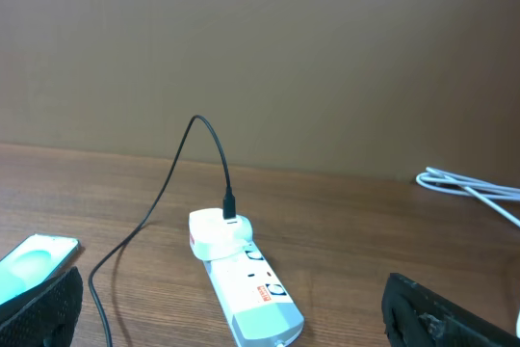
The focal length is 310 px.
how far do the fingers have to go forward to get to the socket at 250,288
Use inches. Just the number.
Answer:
6.4
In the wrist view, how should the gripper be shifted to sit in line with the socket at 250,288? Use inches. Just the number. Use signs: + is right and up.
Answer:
[0.7, -6.4]
